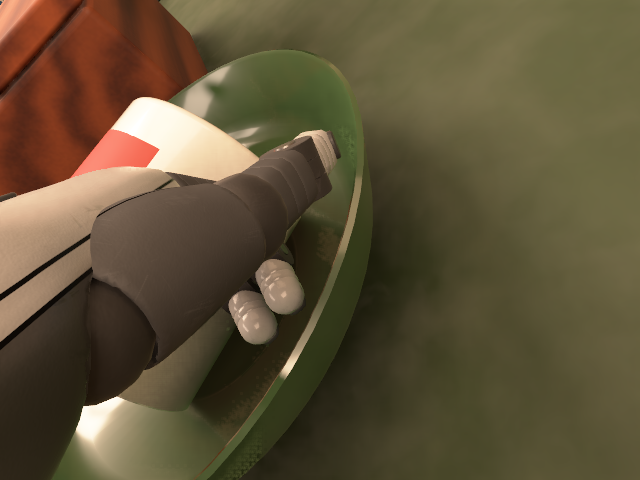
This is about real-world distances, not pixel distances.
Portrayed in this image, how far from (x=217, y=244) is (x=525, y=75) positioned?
0.196 m

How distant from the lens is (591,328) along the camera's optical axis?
162 millimetres

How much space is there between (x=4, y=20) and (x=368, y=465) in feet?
1.210

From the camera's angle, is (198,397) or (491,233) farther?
(198,397)

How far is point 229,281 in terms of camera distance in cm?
10.1

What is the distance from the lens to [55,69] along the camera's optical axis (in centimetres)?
30.0

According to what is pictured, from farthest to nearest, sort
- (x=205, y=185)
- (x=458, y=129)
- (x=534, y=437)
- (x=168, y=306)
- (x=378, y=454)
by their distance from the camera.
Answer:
(x=458, y=129) → (x=378, y=454) → (x=534, y=437) → (x=205, y=185) → (x=168, y=306)

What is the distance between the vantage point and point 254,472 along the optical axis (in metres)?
0.215

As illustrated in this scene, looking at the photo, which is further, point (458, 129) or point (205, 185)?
point (458, 129)

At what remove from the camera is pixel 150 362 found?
3.61 inches

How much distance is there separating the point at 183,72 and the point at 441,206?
0.243 meters

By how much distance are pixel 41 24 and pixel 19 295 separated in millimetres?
285

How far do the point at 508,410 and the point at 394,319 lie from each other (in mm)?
59

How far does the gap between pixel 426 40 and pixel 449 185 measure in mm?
114

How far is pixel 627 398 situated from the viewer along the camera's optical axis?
14.7cm

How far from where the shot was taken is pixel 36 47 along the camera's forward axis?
0.293m

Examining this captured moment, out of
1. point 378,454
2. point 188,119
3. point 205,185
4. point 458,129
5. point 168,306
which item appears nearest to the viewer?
point 168,306

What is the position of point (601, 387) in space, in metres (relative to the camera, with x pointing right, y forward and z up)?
(0.086, 0.152, -0.045)

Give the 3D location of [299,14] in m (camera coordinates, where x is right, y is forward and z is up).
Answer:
(-0.017, 0.423, 0.191)

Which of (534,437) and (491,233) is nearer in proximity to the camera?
(534,437)

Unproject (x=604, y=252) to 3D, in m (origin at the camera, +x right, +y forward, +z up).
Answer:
(0.098, 0.172, -0.004)

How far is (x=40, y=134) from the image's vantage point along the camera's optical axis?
1.049 feet

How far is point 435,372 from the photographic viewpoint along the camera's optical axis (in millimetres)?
187
